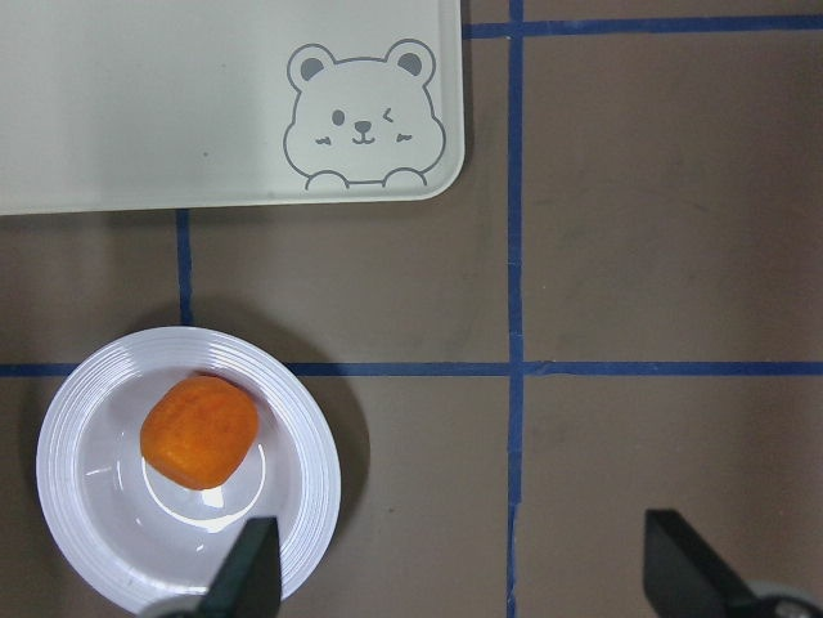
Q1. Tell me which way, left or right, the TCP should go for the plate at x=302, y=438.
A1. left

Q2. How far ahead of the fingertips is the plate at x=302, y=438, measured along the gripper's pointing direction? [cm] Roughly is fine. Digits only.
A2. 26

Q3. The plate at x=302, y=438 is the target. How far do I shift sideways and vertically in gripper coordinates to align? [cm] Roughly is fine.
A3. left 9 / down 6

